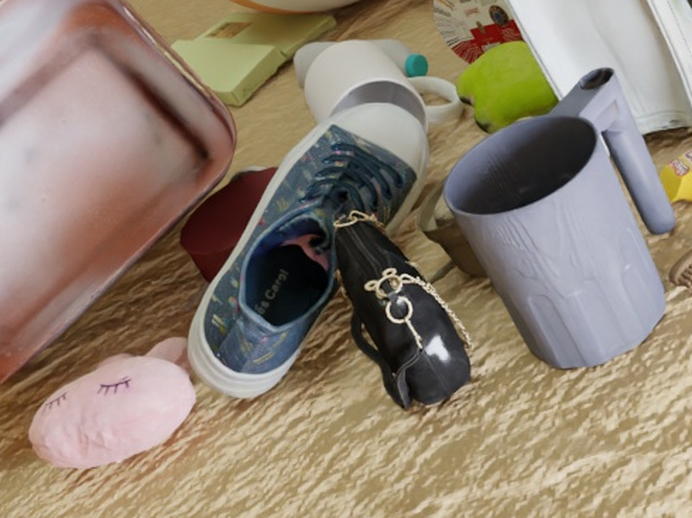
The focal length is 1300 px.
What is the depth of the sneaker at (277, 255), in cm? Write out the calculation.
Opposite edges: (402, 108), (201, 378)
Real span parallel to the image plane ≈ 20.8 cm
Span in the image = √((402 - 201)² + (378 - 108)²) = 337 px
Depth = focal length · real span / span in the image = 1300 · 20.8 / 337 = 80.2 cm
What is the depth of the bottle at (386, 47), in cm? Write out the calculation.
Opposite edges: (293, 65), (424, 56)
Real span parallel to the image plane ≈ 10.7 cm
Span in the image = √((424 - 293)² + (65 - 56)²) = 131 px
Depth = focal length · real span / span in the image = 1300 · 10.7 / 131 = 106.2 cm
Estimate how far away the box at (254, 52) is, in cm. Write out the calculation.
Opposite edges: (223, 102), (330, 14)
Real span parallel to the image plane ≈ 13.4 cm
Span in the image = √((330 - 223)² + (102 - 14)²) = 139 px
Depth = focal length · real span / span in the image = 1300 · 13.4 / 139 = 125.3 cm
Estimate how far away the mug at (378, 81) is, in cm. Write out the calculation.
Opposite edges: (297, 76), (456, 87)
Real span parallel to the image plane ≈ 11.7 cm
Span in the image = √((456 - 297)² + (87 - 76)²) = 159 px
Depth = focal length · real span / span in the image = 1300 · 11.7 / 159 = 95.7 cm
